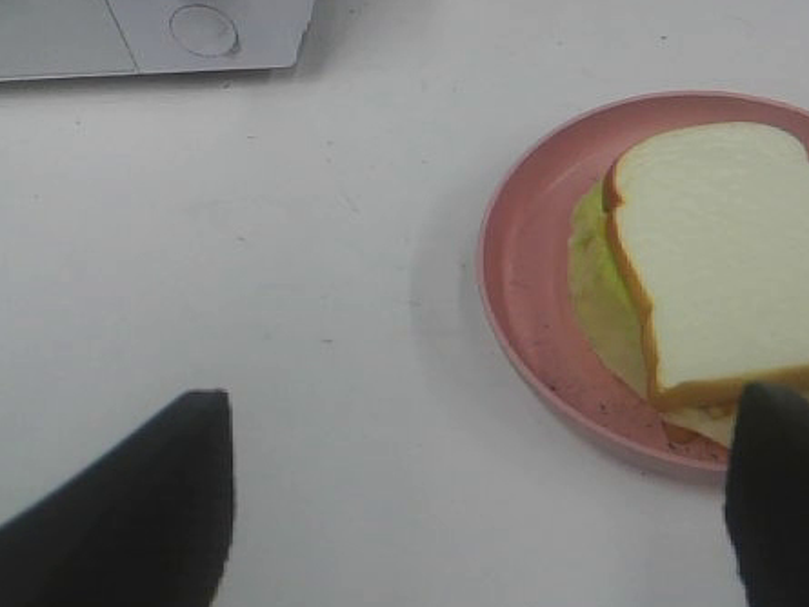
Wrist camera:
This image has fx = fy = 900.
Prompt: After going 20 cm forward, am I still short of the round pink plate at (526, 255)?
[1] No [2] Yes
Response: 2

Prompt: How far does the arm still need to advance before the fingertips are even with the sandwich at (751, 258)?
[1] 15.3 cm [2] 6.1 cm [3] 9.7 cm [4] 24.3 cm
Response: 4

